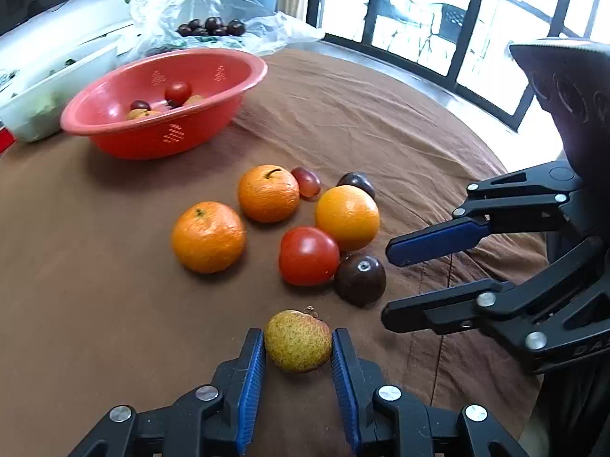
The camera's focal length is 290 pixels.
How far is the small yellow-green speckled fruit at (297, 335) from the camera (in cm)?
12.0
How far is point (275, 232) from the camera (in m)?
0.184
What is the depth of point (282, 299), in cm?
15.9
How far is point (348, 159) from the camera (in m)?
0.238
